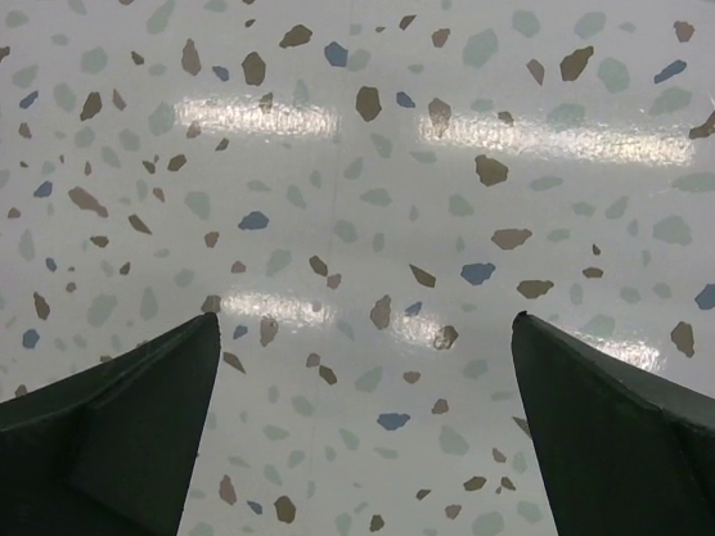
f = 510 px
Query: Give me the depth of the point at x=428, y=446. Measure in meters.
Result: I'd estimate 0.302 meters.
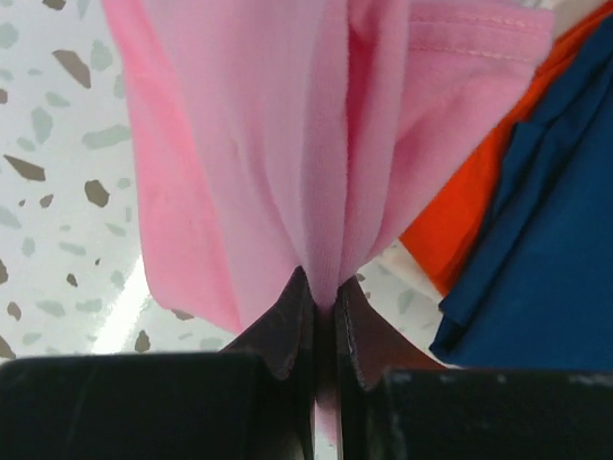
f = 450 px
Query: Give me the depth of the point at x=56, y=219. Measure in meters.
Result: I'd estimate 0.308 meters.
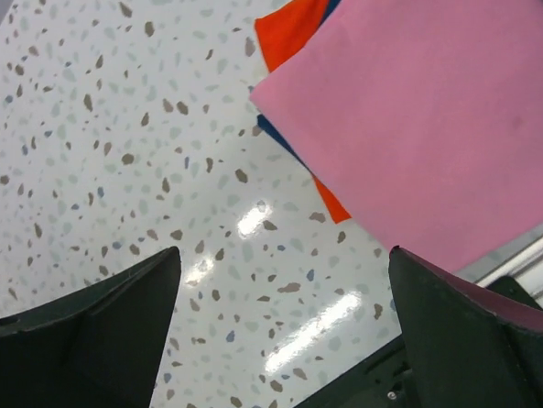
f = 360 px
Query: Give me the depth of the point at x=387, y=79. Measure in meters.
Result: I'd estimate 0.274 meters.
